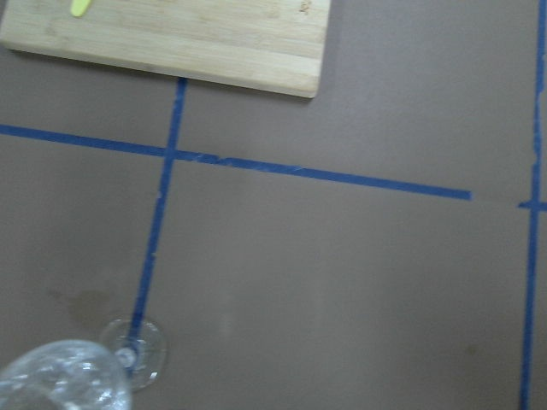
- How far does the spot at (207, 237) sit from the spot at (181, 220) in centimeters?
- ~3.1 centimeters.
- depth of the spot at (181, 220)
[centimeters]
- ~40.1 centimeters.
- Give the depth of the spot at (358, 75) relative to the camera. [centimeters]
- ~43.7 centimeters.
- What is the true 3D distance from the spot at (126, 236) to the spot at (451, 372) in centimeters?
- ~35.5 centimeters.
